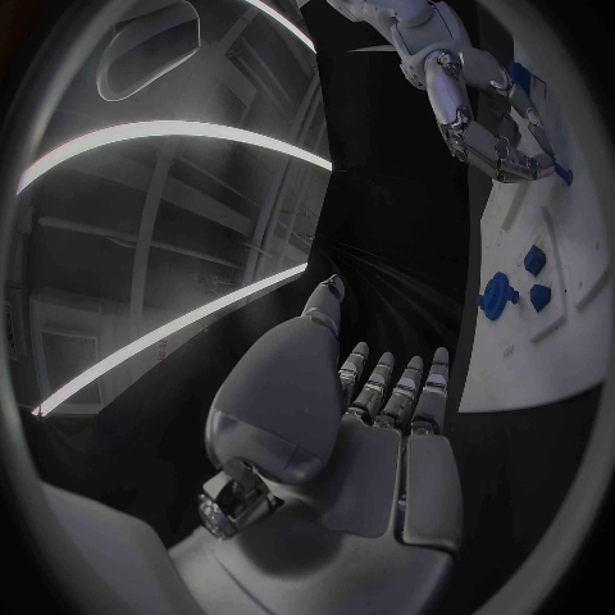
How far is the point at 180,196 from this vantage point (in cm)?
145.5

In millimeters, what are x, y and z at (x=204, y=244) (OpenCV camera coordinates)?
(-1357, -662, 1962)

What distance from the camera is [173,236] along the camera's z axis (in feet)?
5.471

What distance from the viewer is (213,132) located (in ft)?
3.209

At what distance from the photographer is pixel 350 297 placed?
1013 millimetres

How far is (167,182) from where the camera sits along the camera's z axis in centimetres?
129.7

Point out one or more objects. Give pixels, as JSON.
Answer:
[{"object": "flat palm", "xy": [372, 449]}]

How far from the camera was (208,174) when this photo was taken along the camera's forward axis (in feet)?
5.756

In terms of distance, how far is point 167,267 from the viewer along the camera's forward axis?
71.15 inches

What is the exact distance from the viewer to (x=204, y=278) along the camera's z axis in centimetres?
213.4
